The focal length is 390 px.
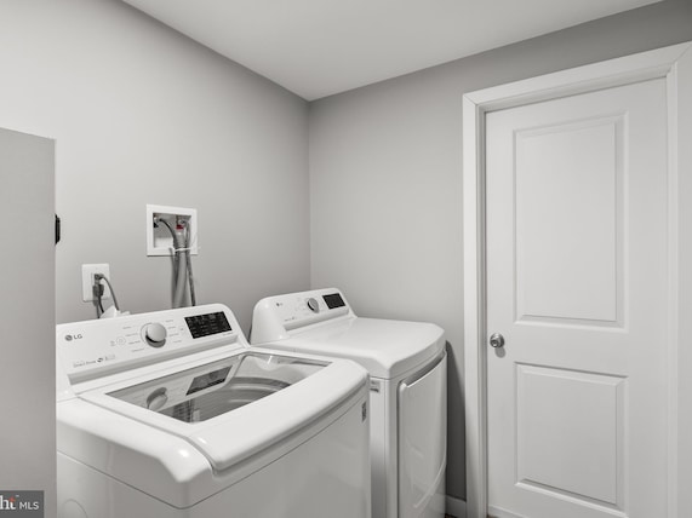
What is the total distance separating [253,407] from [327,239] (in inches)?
62.5

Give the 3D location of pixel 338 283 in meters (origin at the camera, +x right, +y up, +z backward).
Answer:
(-0.04, -0.15, -2.39)

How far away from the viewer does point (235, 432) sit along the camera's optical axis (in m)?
0.80

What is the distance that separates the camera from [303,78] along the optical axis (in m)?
2.15

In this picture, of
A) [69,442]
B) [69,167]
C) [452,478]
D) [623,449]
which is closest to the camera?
[69,442]

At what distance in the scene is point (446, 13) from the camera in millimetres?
1599

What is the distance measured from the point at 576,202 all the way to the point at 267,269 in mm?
1557

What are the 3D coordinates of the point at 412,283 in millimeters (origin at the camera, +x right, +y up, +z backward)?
(366, -136, -2135)

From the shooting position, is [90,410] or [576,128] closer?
[90,410]

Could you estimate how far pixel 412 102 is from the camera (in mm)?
2115

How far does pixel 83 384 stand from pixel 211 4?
1.43 metres

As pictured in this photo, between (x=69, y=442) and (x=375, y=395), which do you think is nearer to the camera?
(x=69, y=442)

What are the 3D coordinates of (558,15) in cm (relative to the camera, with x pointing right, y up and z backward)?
(88, 102, -162)

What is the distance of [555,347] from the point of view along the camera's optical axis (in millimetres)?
1821

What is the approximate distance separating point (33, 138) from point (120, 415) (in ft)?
2.04

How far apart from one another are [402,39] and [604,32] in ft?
2.77

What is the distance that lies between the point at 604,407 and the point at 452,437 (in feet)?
2.34

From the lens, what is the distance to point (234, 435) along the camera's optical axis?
790 millimetres

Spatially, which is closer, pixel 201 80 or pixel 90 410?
pixel 90 410

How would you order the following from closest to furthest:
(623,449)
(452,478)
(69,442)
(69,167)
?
(69,442)
(69,167)
(623,449)
(452,478)

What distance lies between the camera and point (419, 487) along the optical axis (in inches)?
61.3

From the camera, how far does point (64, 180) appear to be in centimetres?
133

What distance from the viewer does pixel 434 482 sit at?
170 centimetres
